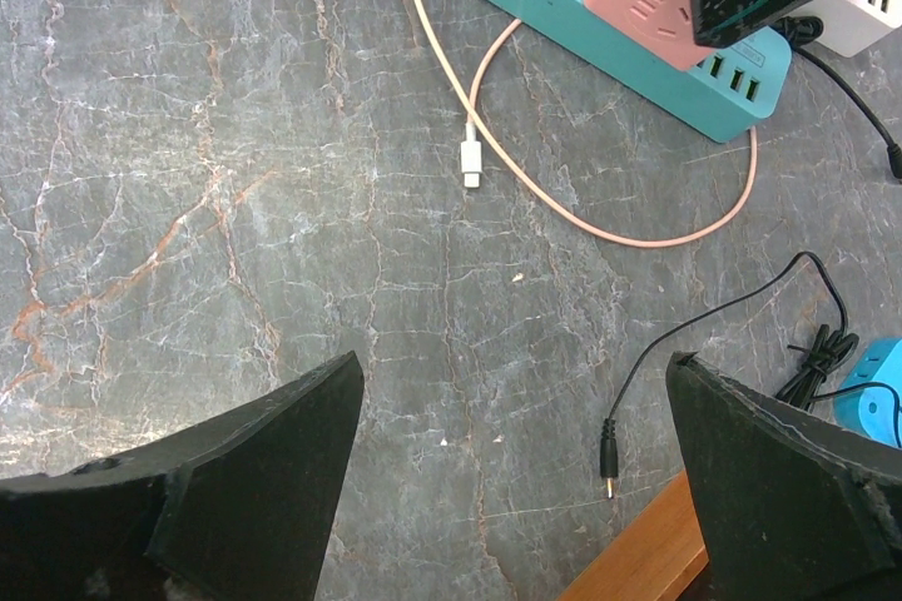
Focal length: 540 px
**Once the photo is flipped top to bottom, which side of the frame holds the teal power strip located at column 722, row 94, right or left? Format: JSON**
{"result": "right"}

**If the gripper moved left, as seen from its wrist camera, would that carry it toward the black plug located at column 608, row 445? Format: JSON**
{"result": "no"}

